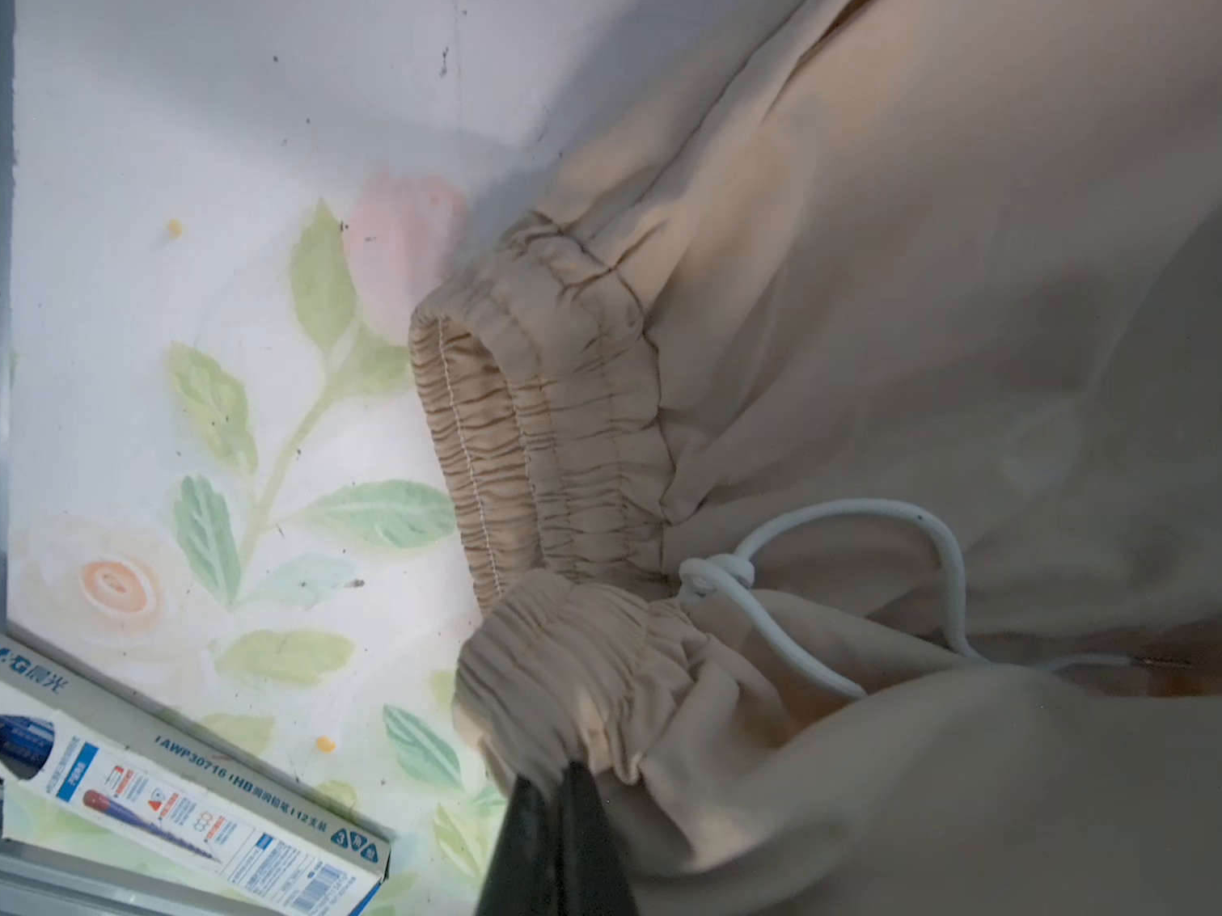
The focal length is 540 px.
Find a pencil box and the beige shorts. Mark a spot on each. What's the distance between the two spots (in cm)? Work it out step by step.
Pencil box: pixel (130, 777), depth ≈ 21.4 cm
Beige shorts: pixel (971, 282), depth ≈ 15.3 cm
Gap across the image ≈ 32.6 cm
Depth gap = 21.4 - 15.3 = 6.1 cm
Distance = √(gap across the image² + depth gap²) = √(32.6² + 6.1²) = 33.2 cm
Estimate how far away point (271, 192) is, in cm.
15.7
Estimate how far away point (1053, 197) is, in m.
0.148
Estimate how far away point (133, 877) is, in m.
0.261
